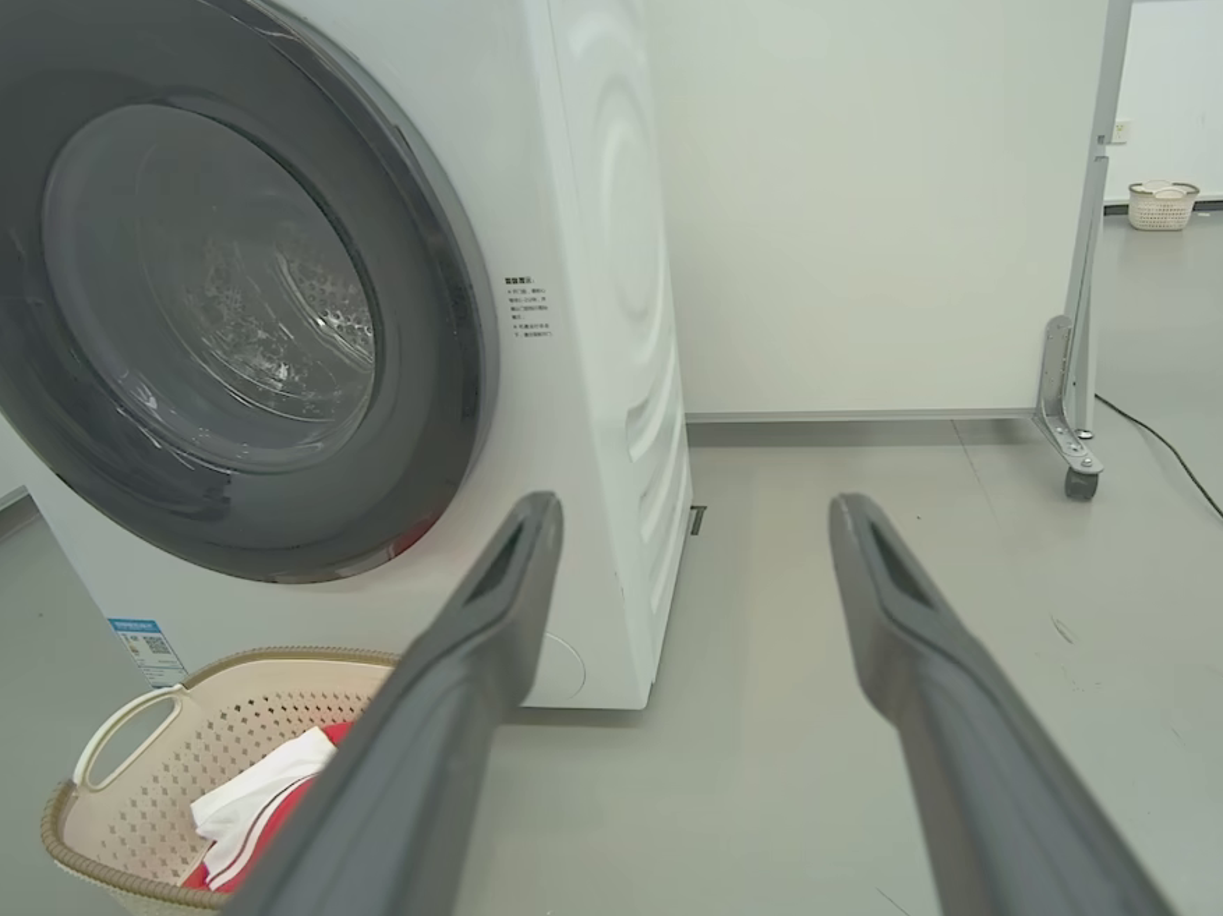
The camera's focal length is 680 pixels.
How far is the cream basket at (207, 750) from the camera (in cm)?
54.3
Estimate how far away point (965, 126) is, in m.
0.93
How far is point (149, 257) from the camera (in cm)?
56.9
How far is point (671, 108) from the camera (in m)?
0.99
